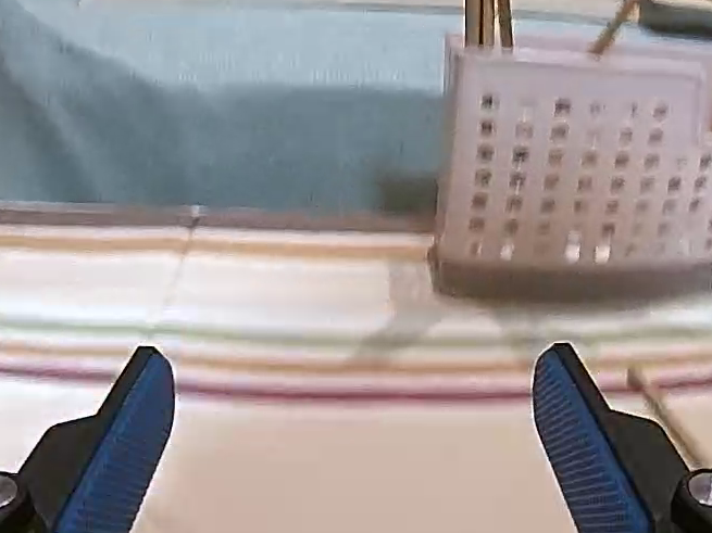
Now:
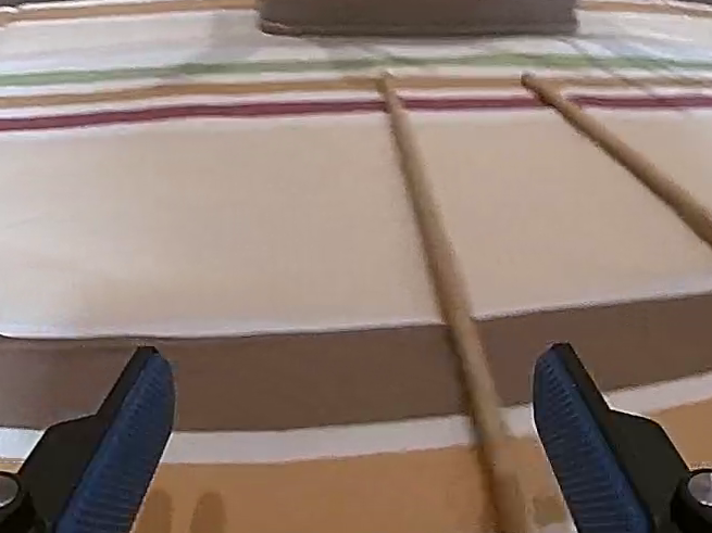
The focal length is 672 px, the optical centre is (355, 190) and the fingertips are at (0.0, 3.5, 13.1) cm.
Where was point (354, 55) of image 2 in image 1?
[525, 331]
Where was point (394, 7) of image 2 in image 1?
[560, 279]
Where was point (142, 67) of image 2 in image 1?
[332, 334]
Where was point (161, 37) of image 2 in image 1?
[343, 295]
